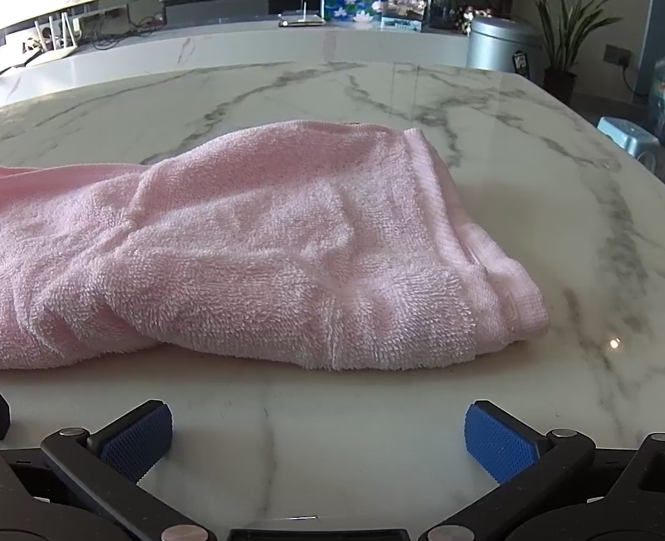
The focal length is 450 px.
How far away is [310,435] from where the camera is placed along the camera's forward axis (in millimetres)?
144

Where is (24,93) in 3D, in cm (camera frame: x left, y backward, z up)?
(110.8, -128.2, 66.8)

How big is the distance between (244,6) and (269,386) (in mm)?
1677

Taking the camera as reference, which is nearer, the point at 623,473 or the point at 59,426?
the point at 623,473

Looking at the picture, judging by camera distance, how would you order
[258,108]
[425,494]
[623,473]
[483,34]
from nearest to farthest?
1. [623,473]
2. [425,494]
3. [258,108]
4. [483,34]

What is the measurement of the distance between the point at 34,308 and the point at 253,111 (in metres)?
0.293

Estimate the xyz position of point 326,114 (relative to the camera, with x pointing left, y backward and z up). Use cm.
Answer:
(0.5, -37.9, 13.6)

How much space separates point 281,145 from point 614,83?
6.997ft

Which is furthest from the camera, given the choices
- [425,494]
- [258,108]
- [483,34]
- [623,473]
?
[483,34]

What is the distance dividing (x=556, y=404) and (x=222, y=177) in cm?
18.8

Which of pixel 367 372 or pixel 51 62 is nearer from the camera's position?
pixel 367 372

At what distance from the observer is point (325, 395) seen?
0.513ft

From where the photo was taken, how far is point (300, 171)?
242 mm

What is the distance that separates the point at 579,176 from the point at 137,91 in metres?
0.463

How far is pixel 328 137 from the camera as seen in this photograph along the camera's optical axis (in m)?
0.246

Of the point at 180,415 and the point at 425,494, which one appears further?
the point at 180,415

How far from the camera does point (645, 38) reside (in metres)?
1.519

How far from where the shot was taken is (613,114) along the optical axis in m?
1.692

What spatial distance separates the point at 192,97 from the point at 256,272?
34.0cm

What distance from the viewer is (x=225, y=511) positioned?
0.121m

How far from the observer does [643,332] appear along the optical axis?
7.19 inches

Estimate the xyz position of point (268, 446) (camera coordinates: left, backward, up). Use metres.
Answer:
(0.021, -0.140, -0.057)

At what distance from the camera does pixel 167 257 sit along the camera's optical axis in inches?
6.09
